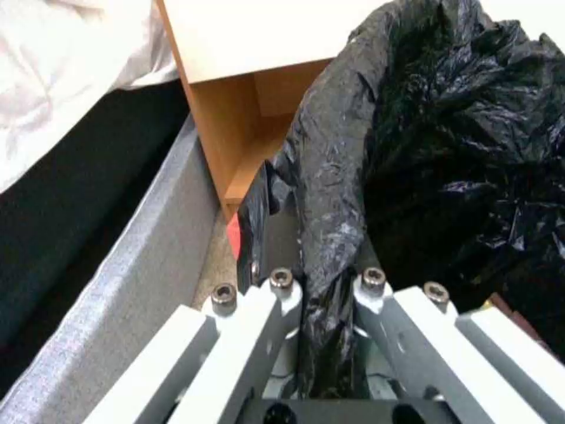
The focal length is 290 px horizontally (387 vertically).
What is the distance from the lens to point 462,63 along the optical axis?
17.4 cm

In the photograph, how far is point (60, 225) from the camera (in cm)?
36.6

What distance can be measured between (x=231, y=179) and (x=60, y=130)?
36.8cm

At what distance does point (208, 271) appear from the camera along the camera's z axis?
61.6cm

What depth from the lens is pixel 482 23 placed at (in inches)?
6.88

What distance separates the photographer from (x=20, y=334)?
0.32 m

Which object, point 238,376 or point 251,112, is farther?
point 251,112

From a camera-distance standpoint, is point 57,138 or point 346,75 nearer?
point 346,75

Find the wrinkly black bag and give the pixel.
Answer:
(448,152)

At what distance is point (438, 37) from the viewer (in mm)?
173

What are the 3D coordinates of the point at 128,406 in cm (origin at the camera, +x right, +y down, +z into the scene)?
(-3.2, 3.1, 5.9)

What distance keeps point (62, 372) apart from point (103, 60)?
28.5cm

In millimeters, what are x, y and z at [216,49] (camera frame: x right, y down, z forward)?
(-110, -205, 482)

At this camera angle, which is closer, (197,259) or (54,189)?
(54,189)

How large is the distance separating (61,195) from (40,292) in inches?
3.69

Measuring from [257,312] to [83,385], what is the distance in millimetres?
380

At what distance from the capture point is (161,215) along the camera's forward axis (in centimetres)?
48.6

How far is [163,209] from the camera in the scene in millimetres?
492
